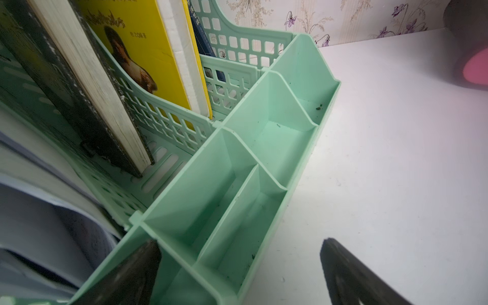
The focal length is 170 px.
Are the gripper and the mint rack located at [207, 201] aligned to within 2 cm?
no
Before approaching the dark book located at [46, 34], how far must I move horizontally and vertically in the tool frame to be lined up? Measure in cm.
left by 13.2 cm, then up by 10.2 cm
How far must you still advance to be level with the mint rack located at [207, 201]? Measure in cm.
roughly 5.7 cm
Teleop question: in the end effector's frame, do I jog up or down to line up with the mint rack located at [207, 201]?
down
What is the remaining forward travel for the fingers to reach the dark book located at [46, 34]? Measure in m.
roughly 0.074 m
